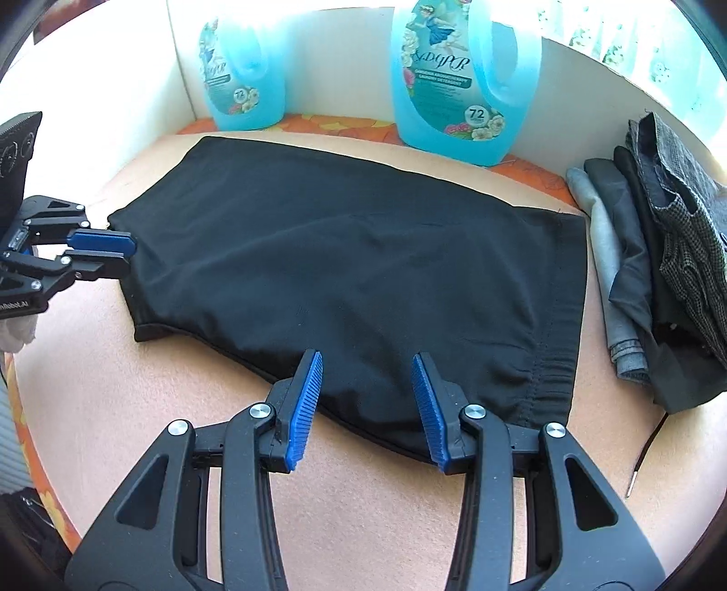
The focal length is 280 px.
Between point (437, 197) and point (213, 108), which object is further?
point (213, 108)

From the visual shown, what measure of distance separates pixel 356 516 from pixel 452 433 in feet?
0.266

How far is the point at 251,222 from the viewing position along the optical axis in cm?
20.9

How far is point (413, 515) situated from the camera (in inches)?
3.90

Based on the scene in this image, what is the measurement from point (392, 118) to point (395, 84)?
9.4 centimetres

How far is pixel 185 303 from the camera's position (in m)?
0.159

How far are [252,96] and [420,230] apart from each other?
1.155 feet

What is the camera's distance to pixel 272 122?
37.3 cm

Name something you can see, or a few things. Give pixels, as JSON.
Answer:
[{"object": "thin cable", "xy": [645, 450]}]

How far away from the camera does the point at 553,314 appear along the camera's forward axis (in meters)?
0.141

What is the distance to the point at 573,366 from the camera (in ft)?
0.392

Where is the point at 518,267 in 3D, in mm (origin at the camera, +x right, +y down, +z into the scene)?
(98, -13, 161)

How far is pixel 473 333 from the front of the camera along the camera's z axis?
0.459 feet

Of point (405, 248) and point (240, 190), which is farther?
point (240, 190)

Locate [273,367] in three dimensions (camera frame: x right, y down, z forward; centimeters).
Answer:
(-4.9, 4.3, 14.0)

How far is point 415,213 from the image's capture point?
20.2 cm

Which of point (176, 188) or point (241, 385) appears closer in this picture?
point (241, 385)

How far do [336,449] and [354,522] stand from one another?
0.130 ft
